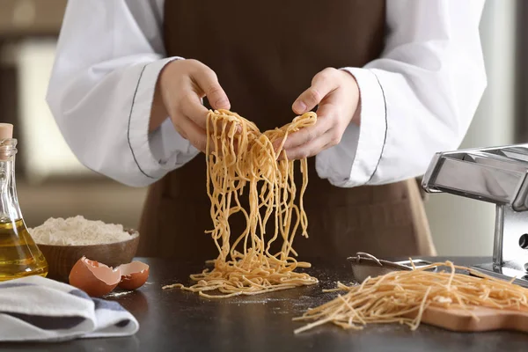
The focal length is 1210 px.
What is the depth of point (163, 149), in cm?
152.3
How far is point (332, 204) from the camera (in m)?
1.591
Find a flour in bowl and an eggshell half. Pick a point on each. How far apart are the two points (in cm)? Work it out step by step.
Flour in bowl: pixel (77, 232), depth ~ 132.5 cm
Eggshell half: pixel (93, 277), depth ~ 123.4 cm
Offset in the image plane ~ 5.1 cm
Depth offset = 132.5 - 123.4 = 9.1 cm
Straight-line distance = sqrt(offset in the image plane**2 + depth offset**2) = sqrt(5.1**2 + 9.1**2) = 10.4 cm
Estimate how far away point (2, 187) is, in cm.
124.5
